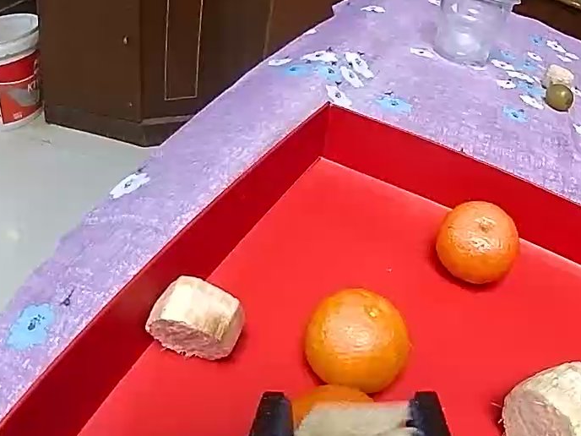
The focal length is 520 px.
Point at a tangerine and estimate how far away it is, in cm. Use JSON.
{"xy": [359, 345], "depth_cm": 16.3}
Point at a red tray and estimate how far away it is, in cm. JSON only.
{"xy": [120, 425], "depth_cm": 14.9}
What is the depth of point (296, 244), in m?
0.227
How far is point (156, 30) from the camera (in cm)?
128.5
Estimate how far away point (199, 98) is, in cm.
150.9
